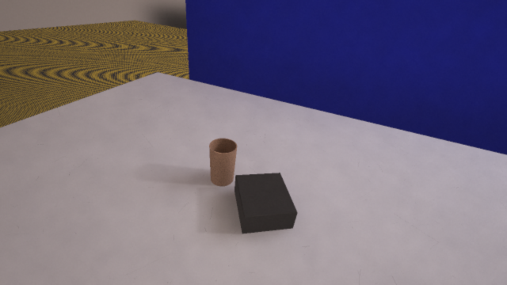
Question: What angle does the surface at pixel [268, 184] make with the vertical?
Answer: 90 degrees

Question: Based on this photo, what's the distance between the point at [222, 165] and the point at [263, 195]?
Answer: 7cm

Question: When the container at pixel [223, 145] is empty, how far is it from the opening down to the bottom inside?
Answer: 5cm

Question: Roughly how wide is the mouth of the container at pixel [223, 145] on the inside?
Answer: 3cm

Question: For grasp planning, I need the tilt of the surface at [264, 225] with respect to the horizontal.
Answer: 90 degrees

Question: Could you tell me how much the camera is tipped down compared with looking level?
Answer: 33 degrees

